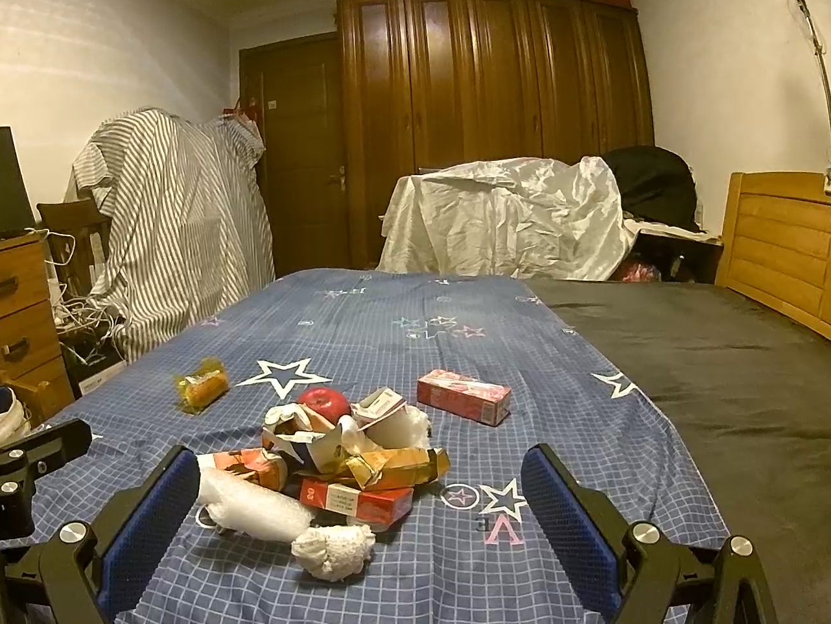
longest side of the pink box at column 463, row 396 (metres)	0.13
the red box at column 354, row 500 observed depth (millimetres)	321
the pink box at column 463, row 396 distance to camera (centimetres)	51
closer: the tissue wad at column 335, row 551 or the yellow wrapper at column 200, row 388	tissue wad
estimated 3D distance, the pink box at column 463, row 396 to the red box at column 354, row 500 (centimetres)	24
